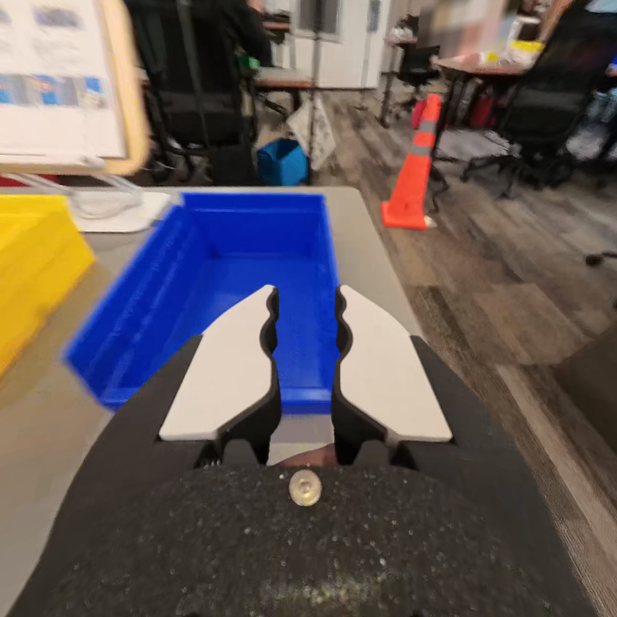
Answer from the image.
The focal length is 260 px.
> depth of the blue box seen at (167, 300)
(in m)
I'd say 0.315 metres.
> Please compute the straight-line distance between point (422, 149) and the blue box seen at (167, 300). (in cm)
Just about 178.7 centimetres.
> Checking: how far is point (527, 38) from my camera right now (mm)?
2181 millimetres.
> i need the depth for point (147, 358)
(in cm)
That's 27.6 centimetres.
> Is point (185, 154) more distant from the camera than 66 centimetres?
yes
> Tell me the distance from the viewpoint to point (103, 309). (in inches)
It's 8.8 inches away.
